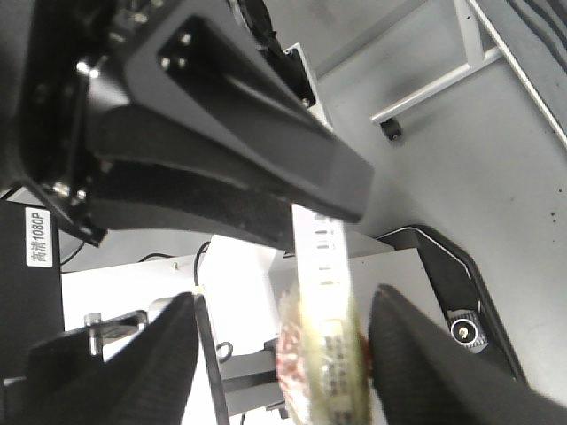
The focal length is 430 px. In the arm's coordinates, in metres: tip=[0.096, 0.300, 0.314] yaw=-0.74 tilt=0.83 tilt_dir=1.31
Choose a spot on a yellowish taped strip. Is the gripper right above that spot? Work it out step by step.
Yellowish taped strip: at (322, 336)
Where the gripper would land: (289, 321)
Offset right in the picture: about 0.012 m
Offset up in the picture: about -0.004 m
Picture right, in the arm's axes = (cos(yaw), sin(yaw)) = (cos(-0.74), sin(-0.74)) = (0.738, -0.674)
Picture up, in the arm's axes = (-sin(yaw), cos(yaw)) = (0.674, 0.738)
Move = offset right * picture right + offset up * picture up = 0.012 * (0.738, -0.674) + (-0.004) * (0.674, 0.738) = (0.006, -0.011) m
Goal = tip + move = (0.096, 0.300) + (0.006, -0.011) = (0.102, 0.289) m
Length of the move = sqrt(0.006^2 + (-0.011)^2) = 0.013 m
Lined up (within 0.02 m)? 0.013 < 0.02, so yes
